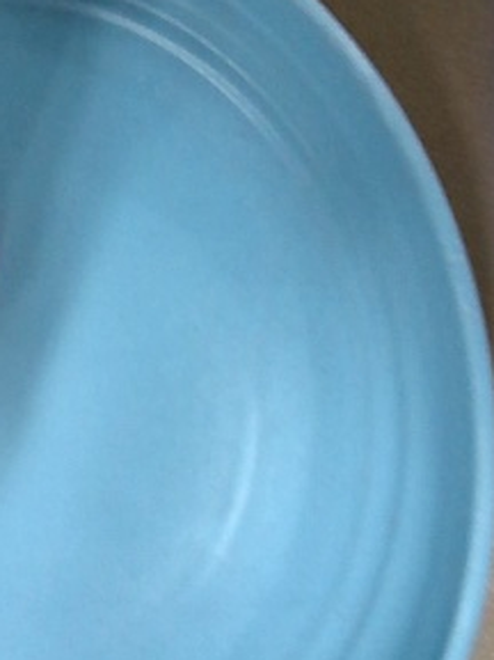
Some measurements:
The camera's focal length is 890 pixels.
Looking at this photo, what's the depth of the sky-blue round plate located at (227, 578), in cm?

16.2

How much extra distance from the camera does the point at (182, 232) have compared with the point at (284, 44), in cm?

2.3

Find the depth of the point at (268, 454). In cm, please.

15.8

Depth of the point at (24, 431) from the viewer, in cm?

17.1

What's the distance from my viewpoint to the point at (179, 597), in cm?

16.5

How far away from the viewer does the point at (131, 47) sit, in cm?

15.6

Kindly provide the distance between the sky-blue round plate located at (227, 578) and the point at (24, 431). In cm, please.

4.7

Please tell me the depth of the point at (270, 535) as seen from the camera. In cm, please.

15.9

